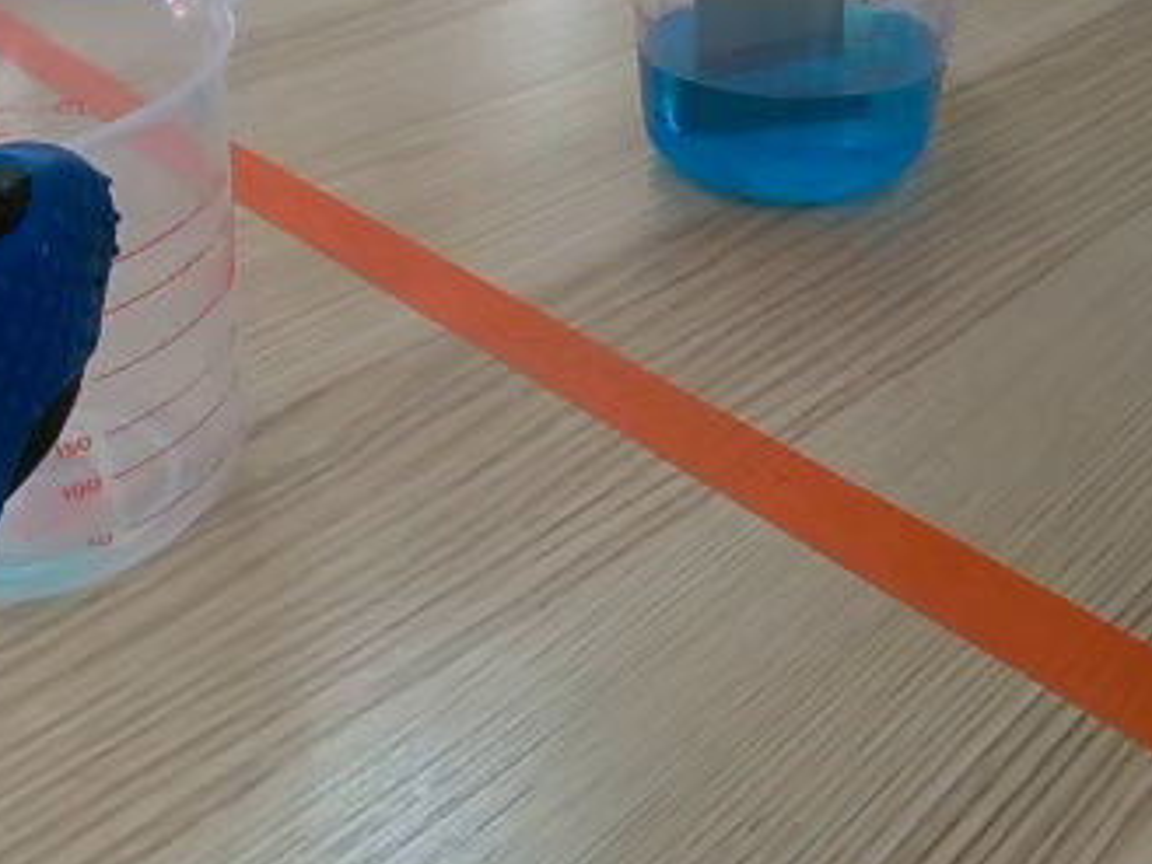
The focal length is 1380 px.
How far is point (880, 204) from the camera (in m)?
0.354
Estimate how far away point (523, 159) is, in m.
0.384
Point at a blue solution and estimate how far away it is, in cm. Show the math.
Pixel: (824, 127)
Opposite edges: (646, 106), (933, 106)
Apparent size = 933 - 646 = 287 px
Real size ≈ 7.2 cm
Depth = focal length × real size / apparent size = 1380 × 7.2 / 287 = 34.6 cm
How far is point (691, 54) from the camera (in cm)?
33.8
